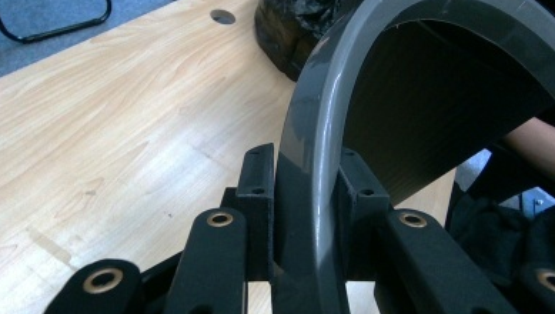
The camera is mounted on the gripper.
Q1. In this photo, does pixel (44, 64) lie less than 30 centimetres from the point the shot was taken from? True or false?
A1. false

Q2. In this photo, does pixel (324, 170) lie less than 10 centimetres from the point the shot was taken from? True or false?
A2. true

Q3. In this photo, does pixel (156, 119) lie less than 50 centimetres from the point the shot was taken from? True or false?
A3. true

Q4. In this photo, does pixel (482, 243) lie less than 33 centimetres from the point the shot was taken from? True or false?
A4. false

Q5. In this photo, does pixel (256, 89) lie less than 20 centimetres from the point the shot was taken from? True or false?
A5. false

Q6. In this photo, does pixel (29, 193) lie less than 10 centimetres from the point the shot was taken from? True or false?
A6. false

